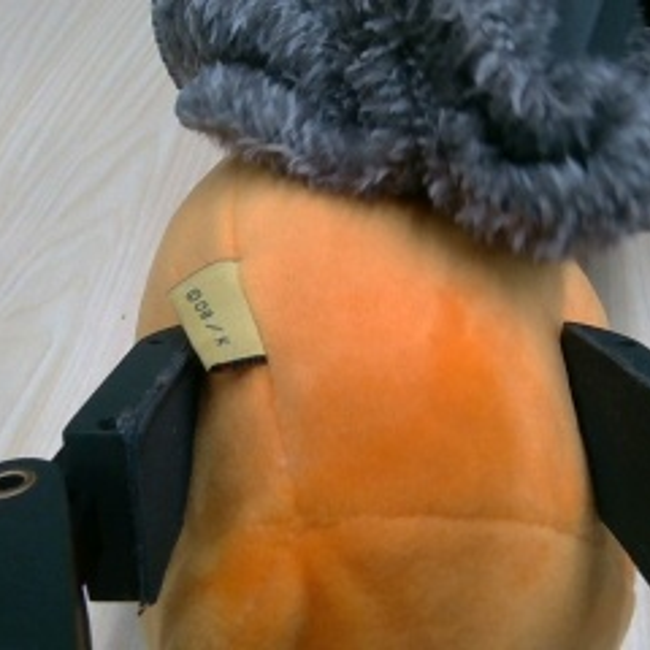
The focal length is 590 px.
If I'm looking through this camera, how far away is the orange plush toy in cm? Leave out the unit. Answer: 7.7
If I'm looking through this camera, how far away is the small yellow label in cm? Leave out the unit. Answer: 8.3
Give your best guess for how wide the small yellow label is. Give it in cm. Leave out the unit. Answer: 1.0
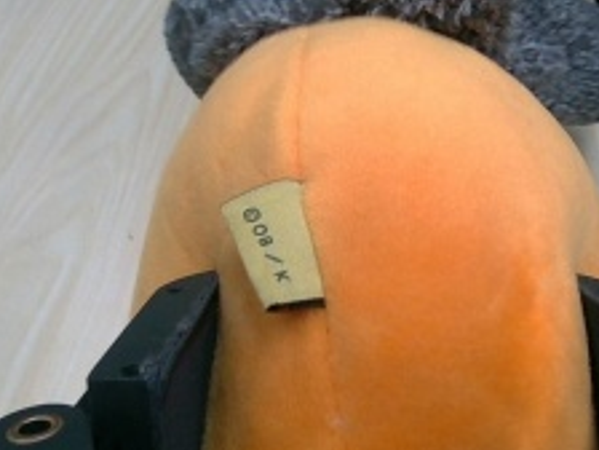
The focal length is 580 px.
If I'm looking through this camera, how far away is the paper tag in cm? Leave out the unit. Answer: 8.0
Give your best guess for how wide the paper tag is. Give it in cm. Leave out the unit. Answer: 1.0
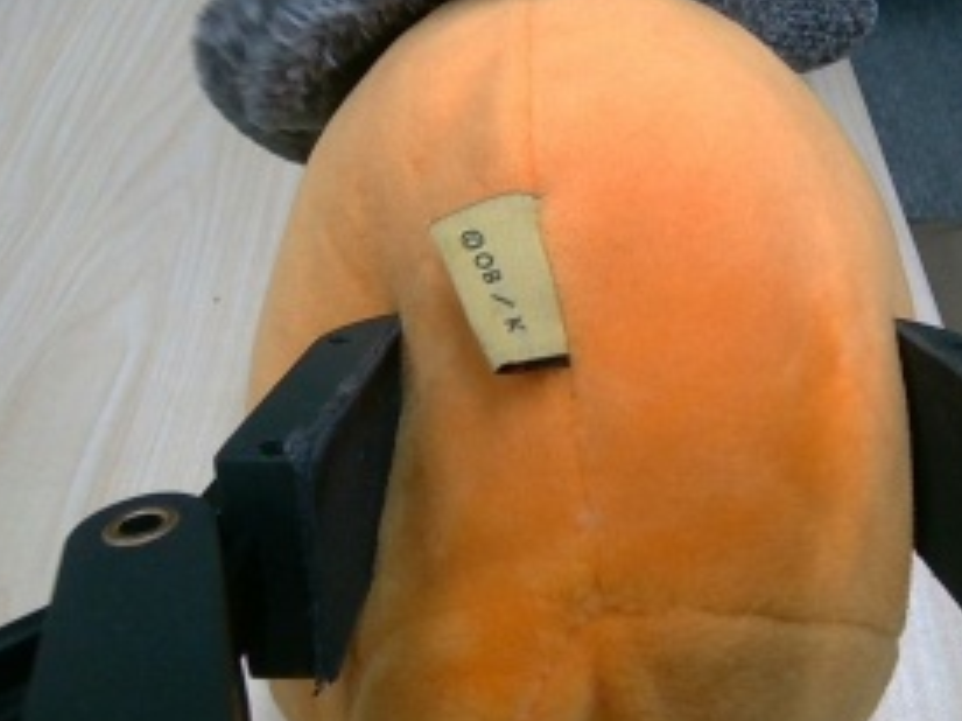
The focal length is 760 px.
If I'm looking through this camera, how far away is the small tag in cm? Leave out the unit. Answer: 7.9
